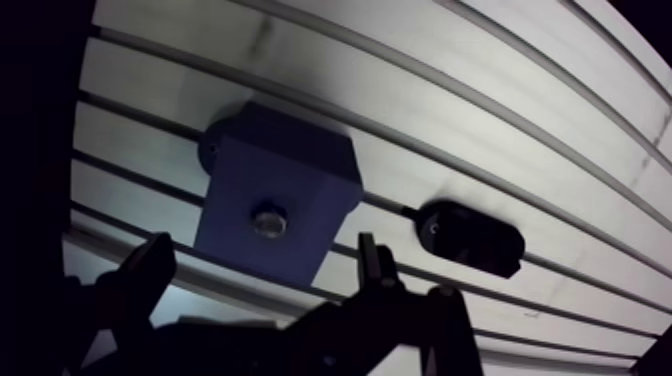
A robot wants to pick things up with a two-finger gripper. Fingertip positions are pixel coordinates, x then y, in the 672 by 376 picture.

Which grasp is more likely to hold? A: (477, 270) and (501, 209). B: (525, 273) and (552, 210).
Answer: A

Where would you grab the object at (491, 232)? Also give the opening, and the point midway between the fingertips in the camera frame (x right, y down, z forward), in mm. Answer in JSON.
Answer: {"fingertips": [[468, 272], [487, 200]], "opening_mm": 69, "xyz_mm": [117, 32, 290]}

